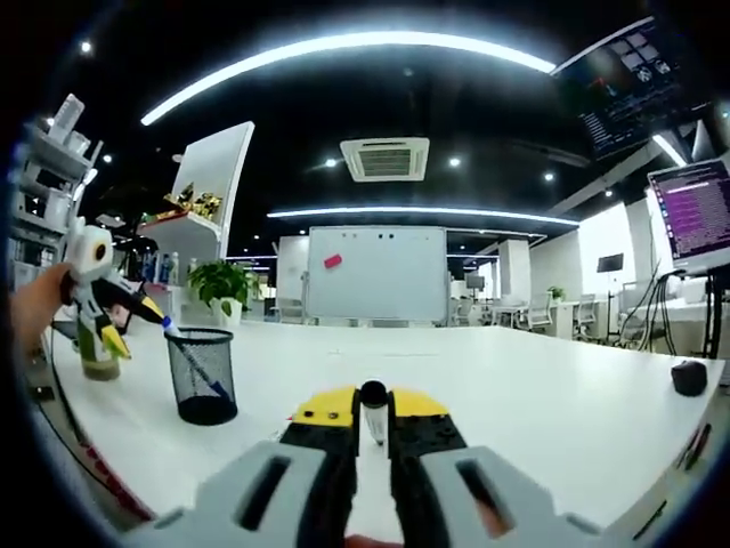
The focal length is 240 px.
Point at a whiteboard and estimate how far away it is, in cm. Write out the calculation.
Location: (375, 273)
Opposite edges: (306, 274), (448, 274)
Span in pixels = 448 - 306 = 142 px
Real span ≈ 90.7 cm
Distance = focal length × real span / span in pixels = 240 × 90.7 / 142 = 153.3 cm
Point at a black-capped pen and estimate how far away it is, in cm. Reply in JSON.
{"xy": [373, 411], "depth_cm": 11.1}
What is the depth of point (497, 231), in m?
5.61
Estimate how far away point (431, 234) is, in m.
1.49
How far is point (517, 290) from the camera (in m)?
5.68
